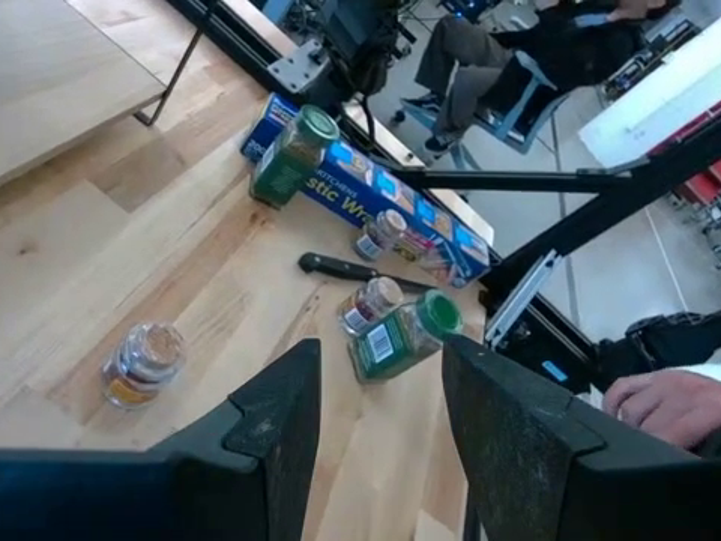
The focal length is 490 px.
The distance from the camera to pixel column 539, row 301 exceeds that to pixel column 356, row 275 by 247 millimetres.
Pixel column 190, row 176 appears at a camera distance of 468 millimetres.
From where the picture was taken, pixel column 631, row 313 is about 3668 millimetres away.
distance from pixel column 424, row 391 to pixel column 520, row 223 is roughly 3025 millimetres
